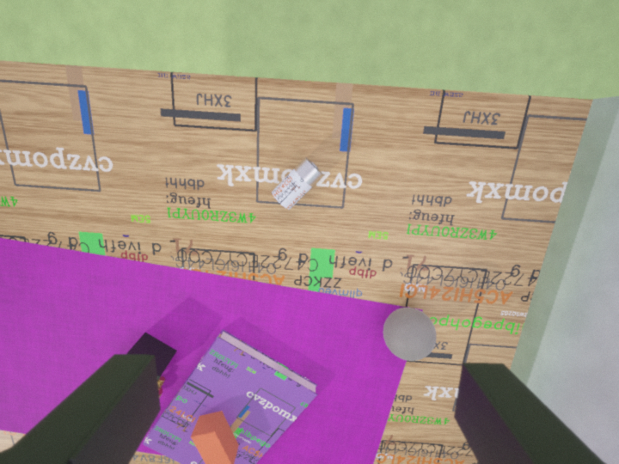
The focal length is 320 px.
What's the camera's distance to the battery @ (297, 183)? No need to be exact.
12 inches.
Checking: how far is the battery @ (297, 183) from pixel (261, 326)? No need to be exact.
7 inches.
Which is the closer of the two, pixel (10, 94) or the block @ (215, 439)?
Pixel (10, 94).
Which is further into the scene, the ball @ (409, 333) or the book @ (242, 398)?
The book.
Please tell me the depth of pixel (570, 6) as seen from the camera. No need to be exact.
40 inches.
